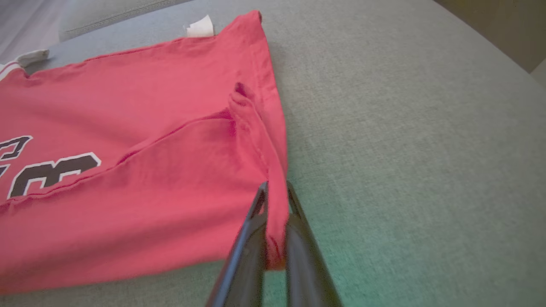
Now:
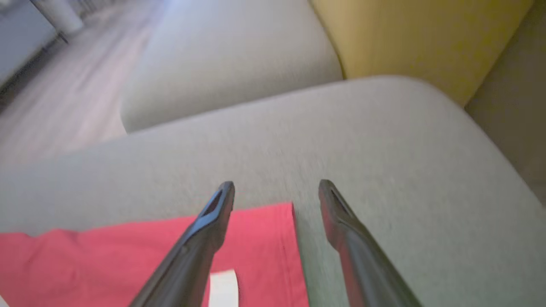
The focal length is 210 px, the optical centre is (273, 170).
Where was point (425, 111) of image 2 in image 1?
out of view
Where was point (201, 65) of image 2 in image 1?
out of view
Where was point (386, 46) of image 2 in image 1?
out of view
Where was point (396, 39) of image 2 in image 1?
out of view
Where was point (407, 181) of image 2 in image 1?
[377, 16]
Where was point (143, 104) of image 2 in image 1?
[84, 20]
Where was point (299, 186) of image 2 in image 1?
[275, 28]
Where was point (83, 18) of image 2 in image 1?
out of view
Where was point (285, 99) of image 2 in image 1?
out of view
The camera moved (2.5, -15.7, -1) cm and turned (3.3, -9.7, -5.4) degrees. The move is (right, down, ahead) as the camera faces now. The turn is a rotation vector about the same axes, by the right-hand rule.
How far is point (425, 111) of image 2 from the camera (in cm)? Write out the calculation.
Match in image 1: out of view, so can't triangulate
Depth ≈ 28.1 cm
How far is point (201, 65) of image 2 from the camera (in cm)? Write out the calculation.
Match in image 1: out of view, so can't triangulate
Depth ≈ 48.1 cm
